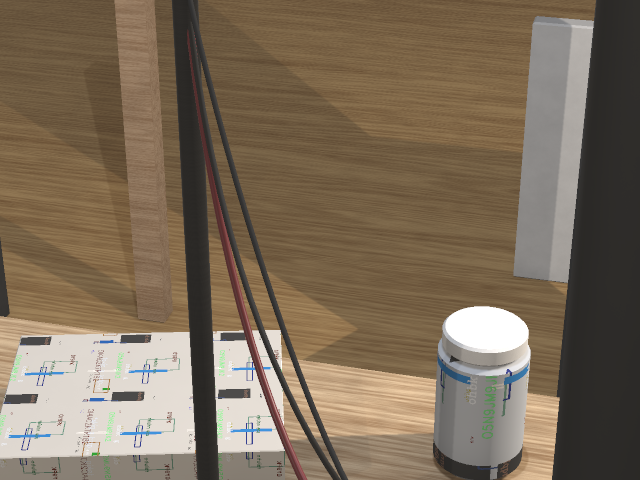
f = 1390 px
Give me the depth of pixel (373, 130).
(1) 32.1 feet
(2) 20.3 feet
(3) 12.8 feet
(4) 50.7 feet
(3)
Can you tell how far the jar at pixel (481, 393) is from the camera?
(1) 1.5 feet
(2) 3.4 feet
(2)
how much further is pixel (397, 84) than pixel (555, 281) from the cam
(1) 7.5 feet
(2) 3.4 feet
(3) 1.6 feet
(4) 16.3 feet
(2)
is pixel (522, 191) behind pixel (222, 170) depth-wise
(1) Yes
(2) No
(2)
Checking: how far is pixel (69, 456) from my camera right now?
(1) 6.7 feet
(2) 1.6 feet
(3) 13.5 feet
(4) 3.3 feet
(4)
What distance is pixel (194, 235) from the camera at?
(1) 0.5 feet
(2) 2.7 feet
(3) 0.9 feet
(4) 1.6 feet
(2)
